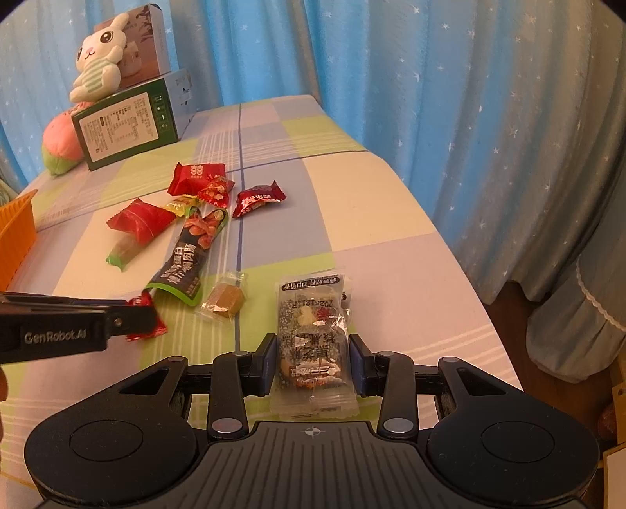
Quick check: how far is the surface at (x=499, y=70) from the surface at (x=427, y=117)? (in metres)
The distance is about 0.274 m.
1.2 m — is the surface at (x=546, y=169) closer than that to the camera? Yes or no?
Yes
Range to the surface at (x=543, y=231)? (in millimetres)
About 866 mm from the camera.
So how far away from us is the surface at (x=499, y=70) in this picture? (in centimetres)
The depth is 53.4 cm.
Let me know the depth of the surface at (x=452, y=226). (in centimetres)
Roughly 98.4 cm from the viewpoint.
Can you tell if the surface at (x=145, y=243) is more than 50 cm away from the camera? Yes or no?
No
